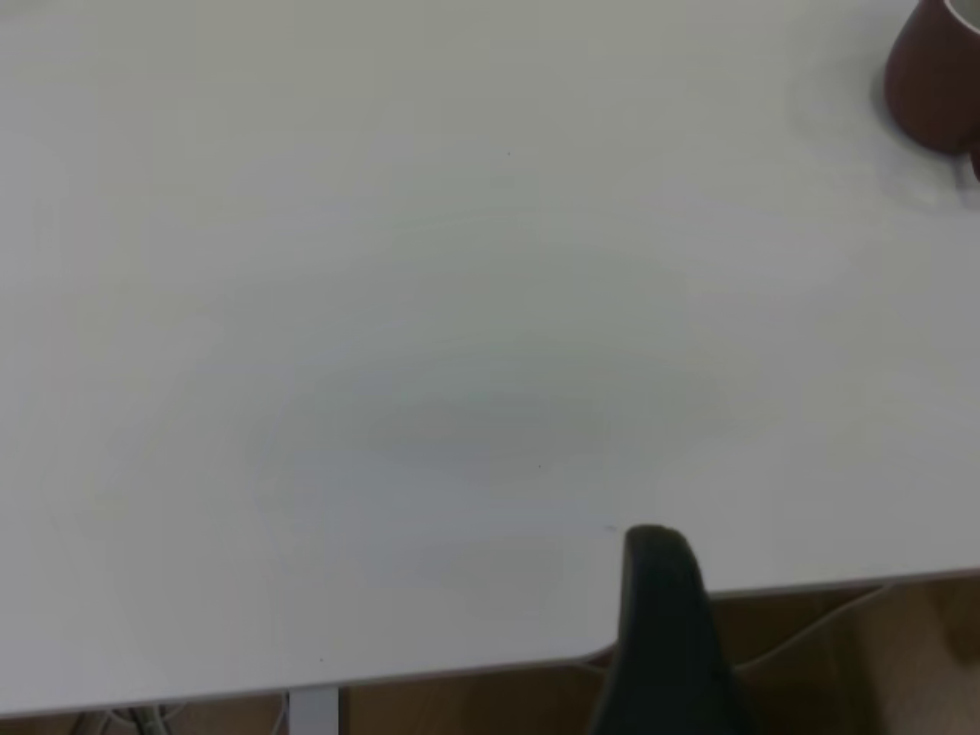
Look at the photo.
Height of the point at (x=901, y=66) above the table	3.5 centimeters
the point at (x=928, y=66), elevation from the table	5.4 centimeters
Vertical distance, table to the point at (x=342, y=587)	0.0 centimeters
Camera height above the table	46.6 centimeters
